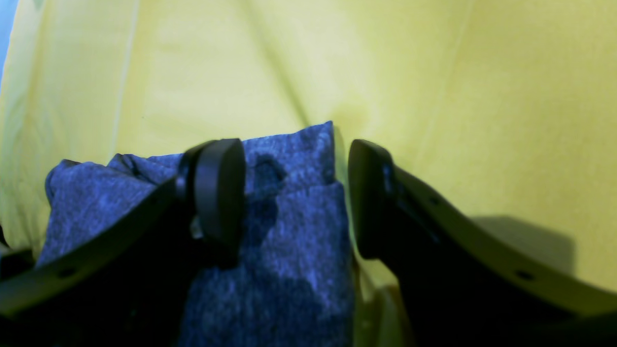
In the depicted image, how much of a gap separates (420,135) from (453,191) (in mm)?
25

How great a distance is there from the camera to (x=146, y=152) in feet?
0.714

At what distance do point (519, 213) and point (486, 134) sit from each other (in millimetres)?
29

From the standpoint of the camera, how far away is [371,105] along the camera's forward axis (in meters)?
0.126

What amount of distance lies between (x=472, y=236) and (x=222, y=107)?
0.510ft

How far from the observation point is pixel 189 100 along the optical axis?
0.194 meters

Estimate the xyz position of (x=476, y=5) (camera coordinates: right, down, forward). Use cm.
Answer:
(6.3, -6.3, 10.5)

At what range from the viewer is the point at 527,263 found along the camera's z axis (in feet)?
0.184

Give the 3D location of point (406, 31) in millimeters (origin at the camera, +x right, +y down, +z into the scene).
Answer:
(41, -60, 119)

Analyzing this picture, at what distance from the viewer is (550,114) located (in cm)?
9.3

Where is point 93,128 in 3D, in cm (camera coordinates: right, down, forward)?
(-20.1, -4.2, 26.3)

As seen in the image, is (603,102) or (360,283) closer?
(603,102)

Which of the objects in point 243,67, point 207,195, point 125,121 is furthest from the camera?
point 125,121

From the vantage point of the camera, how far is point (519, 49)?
0.320ft

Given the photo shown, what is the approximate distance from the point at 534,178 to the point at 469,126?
0.027 metres

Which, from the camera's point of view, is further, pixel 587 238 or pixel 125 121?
pixel 125 121

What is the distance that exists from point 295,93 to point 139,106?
0.487 feet

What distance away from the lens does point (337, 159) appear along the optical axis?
12.5 centimetres

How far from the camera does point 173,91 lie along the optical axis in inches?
7.99

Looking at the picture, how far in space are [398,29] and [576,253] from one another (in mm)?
104

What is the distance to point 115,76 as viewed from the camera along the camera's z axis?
0.247 m

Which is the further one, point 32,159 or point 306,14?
point 32,159

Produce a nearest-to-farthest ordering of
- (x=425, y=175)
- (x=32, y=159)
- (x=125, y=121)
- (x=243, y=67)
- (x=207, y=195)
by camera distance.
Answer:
(x=207, y=195)
(x=425, y=175)
(x=243, y=67)
(x=125, y=121)
(x=32, y=159)
